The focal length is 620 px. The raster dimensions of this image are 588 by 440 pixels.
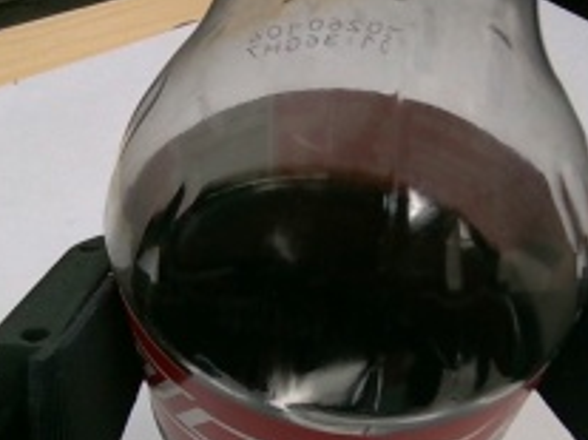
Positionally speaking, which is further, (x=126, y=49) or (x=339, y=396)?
(x=126, y=49)

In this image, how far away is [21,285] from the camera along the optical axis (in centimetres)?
26.1

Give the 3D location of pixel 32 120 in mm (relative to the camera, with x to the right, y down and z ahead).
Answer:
(-143, -54, 341)

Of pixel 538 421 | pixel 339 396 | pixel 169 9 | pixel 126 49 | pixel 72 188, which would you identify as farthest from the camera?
pixel 169 9

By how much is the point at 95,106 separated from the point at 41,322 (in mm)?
298

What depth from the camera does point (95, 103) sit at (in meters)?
0.358

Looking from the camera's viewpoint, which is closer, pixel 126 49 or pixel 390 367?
pixel 390 367

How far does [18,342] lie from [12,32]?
0.421 meters

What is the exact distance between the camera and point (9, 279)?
0.263 m

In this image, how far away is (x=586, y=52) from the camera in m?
0.464

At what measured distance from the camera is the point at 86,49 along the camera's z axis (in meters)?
0.421

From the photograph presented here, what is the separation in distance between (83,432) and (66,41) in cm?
40.2

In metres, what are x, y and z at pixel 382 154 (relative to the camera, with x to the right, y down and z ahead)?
(0.009, -0.006, 0.062)

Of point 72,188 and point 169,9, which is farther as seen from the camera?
point 169,9

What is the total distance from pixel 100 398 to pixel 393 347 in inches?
1.72

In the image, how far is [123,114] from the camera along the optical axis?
1.154ft

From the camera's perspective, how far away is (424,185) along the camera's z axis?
0.062 metres

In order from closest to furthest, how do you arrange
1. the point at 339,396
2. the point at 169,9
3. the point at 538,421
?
the point at 339,396, the point at 538,421, the point at 169,9

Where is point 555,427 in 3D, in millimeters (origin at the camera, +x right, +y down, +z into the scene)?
(103, 82, 238)

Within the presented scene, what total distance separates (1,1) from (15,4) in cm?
3.6

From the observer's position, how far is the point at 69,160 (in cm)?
32.1

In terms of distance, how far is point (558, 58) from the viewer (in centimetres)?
45.2

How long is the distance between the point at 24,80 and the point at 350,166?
354 mm
